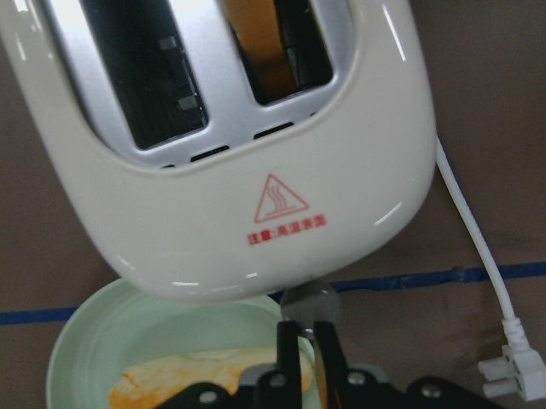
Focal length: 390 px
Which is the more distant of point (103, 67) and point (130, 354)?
point (130, 354)
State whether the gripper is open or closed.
Closed, or nearly closed
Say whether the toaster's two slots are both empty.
No, one slot is empty and the other has something brown in it.
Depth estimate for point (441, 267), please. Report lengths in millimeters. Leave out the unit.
278
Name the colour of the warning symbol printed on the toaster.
Red
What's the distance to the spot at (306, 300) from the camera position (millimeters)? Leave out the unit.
153
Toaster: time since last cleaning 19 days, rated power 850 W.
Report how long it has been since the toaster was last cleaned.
The toaster was last cleaned 19 days ago.
